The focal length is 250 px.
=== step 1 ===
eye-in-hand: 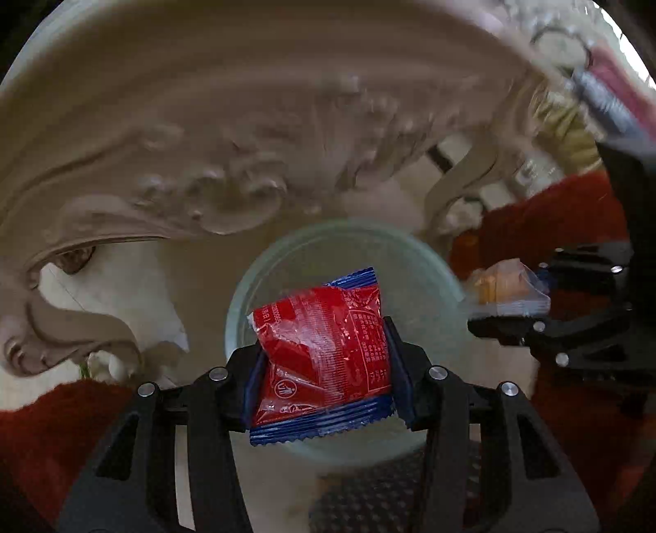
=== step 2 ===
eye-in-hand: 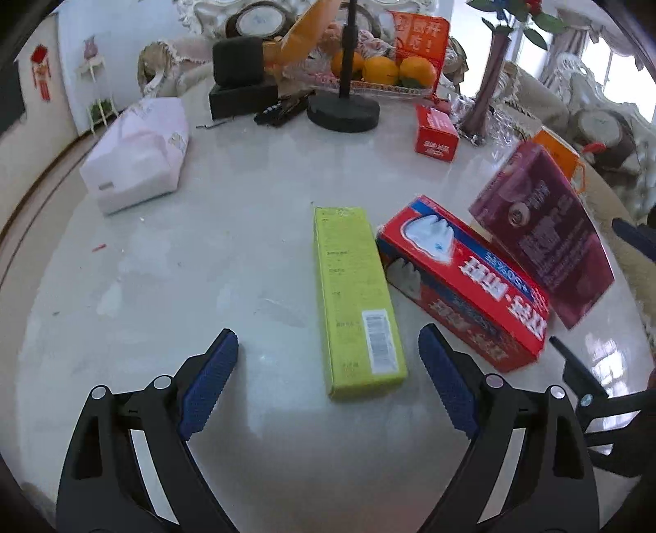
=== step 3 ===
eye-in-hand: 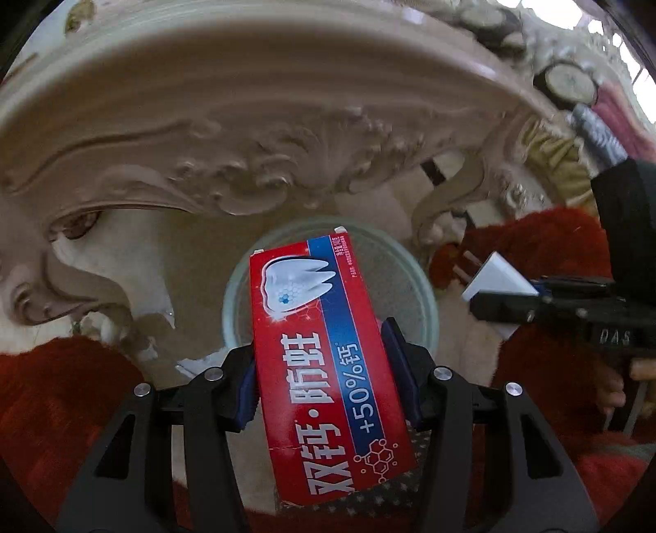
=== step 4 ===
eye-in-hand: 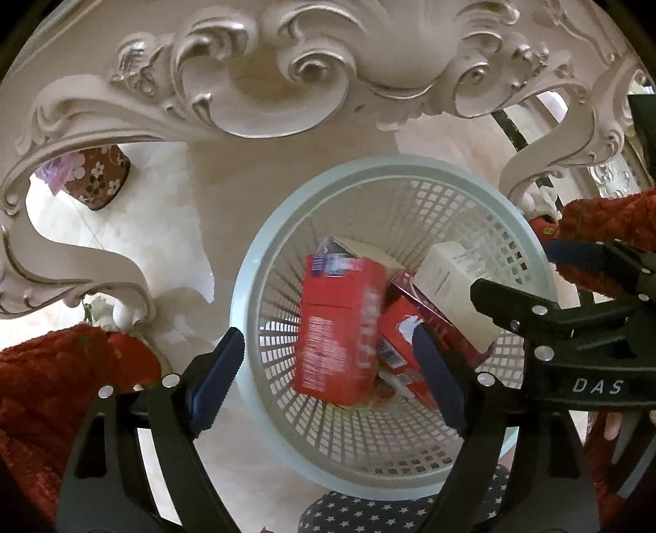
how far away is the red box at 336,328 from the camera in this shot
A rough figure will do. 0.16 metres
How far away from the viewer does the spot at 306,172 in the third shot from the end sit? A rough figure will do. 0.21 metres
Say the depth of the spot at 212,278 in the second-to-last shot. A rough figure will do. 0.47 metres
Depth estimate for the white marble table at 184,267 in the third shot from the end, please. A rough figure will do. 0.14 metres
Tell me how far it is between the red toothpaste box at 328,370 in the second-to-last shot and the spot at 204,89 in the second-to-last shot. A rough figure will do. 0.15 metres
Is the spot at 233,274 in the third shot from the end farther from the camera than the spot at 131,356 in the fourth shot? no
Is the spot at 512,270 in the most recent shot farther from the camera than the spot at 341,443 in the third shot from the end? yes
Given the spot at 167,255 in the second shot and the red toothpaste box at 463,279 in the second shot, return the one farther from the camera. the spot at 167,255 in the second shot
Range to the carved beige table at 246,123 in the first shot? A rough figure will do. 0.11 metres
